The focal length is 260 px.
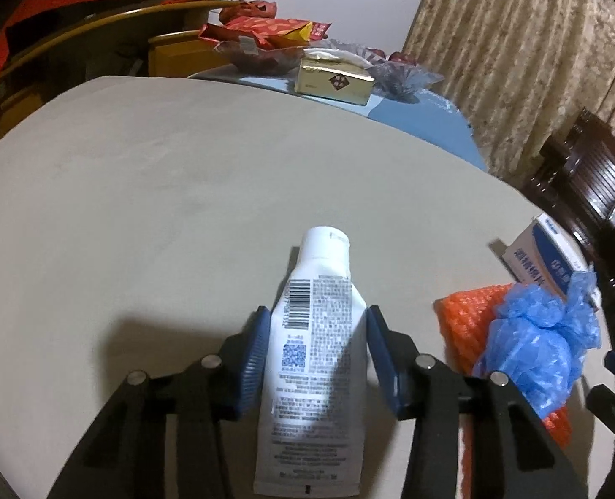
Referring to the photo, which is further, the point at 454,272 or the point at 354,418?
the point at 454,272

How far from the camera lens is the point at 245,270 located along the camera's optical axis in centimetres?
14.2

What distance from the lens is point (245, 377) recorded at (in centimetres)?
7.7

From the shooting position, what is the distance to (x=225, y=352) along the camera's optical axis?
0.282 feet

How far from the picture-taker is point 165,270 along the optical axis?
0.13m

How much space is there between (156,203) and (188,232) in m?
0.04

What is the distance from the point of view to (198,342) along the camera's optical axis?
4.37 inches

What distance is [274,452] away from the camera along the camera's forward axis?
0.271 ft

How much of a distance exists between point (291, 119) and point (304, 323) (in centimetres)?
25.1

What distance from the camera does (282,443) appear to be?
0.09 m

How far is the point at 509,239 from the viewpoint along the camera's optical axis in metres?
0.21

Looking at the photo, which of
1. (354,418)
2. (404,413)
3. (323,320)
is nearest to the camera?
(404,413)

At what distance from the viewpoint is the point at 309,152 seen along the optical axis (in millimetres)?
234

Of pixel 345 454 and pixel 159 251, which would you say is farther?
pixel 159 251

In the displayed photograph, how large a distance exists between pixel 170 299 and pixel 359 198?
15.4 centimetres

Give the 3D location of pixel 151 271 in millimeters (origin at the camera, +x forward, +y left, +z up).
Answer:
(129, 89, -13)

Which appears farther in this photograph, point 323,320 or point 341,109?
point 341,109

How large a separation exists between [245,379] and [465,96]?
2.25 m

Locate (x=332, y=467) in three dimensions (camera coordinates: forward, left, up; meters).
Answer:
(0.078, -0.009, -0.090)

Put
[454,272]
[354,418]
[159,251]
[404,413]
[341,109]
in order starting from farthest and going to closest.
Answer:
[341,109], [454,272], [159,251], [354,418], [404,413]

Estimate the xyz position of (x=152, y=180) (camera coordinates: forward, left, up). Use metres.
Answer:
(0.176, 0.125, 0.055)

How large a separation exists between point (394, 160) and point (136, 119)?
1.041 feet

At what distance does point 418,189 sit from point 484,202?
0.330ft
